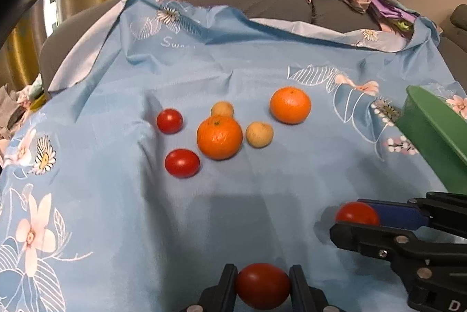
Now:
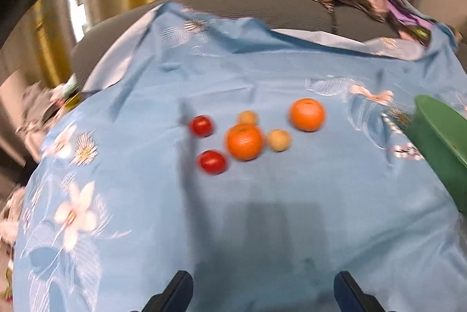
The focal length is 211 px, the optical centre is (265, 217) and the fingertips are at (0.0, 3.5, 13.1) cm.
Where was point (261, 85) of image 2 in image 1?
[237, 73]
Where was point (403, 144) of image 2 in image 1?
[396, 138]
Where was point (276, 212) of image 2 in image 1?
[257, 219]
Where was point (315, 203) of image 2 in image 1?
[303, 206]
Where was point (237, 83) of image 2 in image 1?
[210, 72]
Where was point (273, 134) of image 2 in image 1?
[252, 127]
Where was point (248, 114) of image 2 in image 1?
[223, 105]
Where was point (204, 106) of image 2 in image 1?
[173, 99]
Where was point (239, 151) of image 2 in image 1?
[213, 148]
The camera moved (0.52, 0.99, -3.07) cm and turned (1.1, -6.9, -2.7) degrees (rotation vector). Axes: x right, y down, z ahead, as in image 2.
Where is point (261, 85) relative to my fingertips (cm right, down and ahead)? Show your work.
Same point in image 1: (237, 73)
Lens distortion: too large to triangulate
Estimated depth ≈ 24.3 cm
Right of the camera ≈ -0.6 cm
Down from the camera ≈ -17.8 cm
From the fingertips = (right, down, depth) − fingertips = (-0.6, -17.8, 24.3) − (0.0, 3.5, 13.1) = (-0.6, -21.3, 11.2) cm
Is that point where the fingertips would close? no
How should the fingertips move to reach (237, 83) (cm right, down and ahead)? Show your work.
Same point in image 1: (210, 72)
Lens distortion: too large to triangulate
Estimated depth ≈ 23.9 cm
Right of the camera ≈ -3.8 cm
Down from the camera ≈ -17.9 cm
From the fingertips = (right, down, depth) − fingertips = (-3.8, -17.9, 23.9) − (0.0, 3.5, 13.1) = (-3.8, -21.4, 10.8) cm
Is that point where the fingertips would close? no
